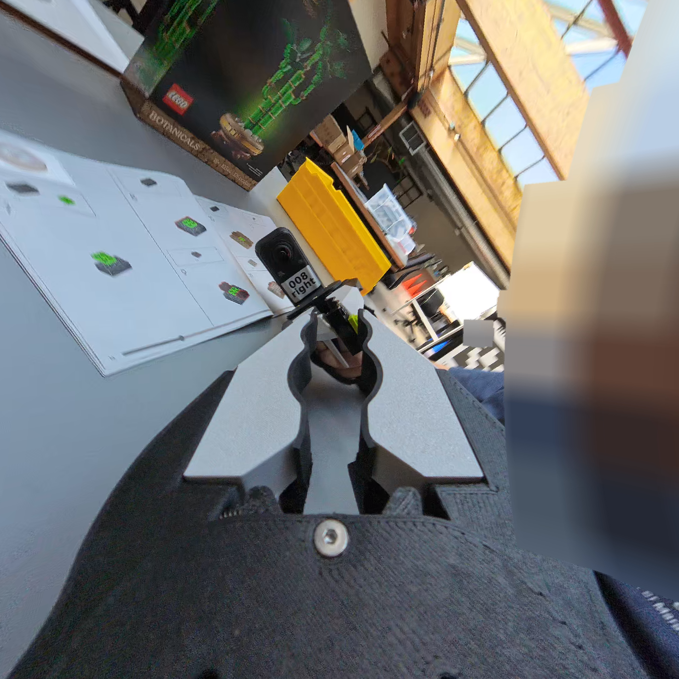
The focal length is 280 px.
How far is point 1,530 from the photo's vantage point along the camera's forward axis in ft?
0.353

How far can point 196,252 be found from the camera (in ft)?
0.919

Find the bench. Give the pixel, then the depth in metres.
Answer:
(55, 422), 0.136 metres

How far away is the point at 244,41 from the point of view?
314mm

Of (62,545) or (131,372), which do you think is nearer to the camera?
(62,545)

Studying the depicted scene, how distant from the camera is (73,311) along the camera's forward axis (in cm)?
16.8

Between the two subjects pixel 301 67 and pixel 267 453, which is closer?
pixel 267 453

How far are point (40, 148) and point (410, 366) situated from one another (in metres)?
0.303

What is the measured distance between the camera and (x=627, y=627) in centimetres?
19.1

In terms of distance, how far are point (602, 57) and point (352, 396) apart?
6670 mm

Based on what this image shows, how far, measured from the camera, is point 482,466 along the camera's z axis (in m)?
0.065

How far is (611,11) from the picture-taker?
3073 mm

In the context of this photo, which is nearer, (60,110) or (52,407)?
(52,407)

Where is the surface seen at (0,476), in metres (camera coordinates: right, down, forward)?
(-0.136, 0.055, 0.114)

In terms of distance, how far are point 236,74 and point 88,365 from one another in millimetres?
374

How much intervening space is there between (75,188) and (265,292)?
189mm

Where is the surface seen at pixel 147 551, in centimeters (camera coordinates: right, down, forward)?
(-3.5, 3.9, 5.2)

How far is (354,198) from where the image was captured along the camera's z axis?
171.6cm
